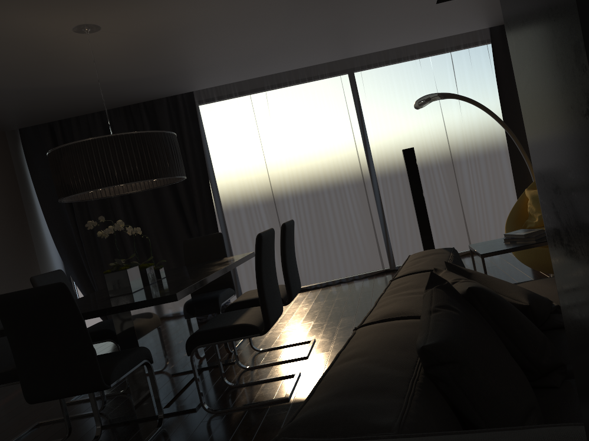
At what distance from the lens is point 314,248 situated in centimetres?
624

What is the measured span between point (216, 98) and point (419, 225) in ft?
12.5

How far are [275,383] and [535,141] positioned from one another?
3.26 m

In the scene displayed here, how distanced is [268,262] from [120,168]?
1061 mm

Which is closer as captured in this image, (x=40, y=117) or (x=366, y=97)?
(x=40, y=117)

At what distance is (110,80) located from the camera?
4.87 meters

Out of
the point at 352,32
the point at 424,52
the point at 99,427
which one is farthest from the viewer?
the point at 424,52

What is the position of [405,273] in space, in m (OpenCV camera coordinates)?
(0.50, 0.24, 2.32)

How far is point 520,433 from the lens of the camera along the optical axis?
76 centimetres

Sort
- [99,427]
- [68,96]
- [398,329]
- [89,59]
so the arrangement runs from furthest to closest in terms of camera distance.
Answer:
[68,96], [89,59], [99,427], [398,329]

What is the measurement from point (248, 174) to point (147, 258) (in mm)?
1528

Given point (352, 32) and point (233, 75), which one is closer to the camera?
point (352, 32)

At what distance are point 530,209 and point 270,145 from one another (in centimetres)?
310

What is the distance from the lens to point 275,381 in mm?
3348

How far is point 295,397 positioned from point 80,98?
3.77m

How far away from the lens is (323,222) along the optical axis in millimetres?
6220

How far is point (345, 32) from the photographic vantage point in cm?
470

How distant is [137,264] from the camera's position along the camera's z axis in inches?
132

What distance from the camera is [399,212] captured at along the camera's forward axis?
20.2ft

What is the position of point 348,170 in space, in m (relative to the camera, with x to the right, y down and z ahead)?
(0.65, -0.60, 6.20)

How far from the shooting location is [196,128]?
6143 mm

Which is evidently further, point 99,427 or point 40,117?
point 40,117

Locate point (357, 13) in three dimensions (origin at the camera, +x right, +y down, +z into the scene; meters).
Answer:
(0.52, -1.71, 4.24)
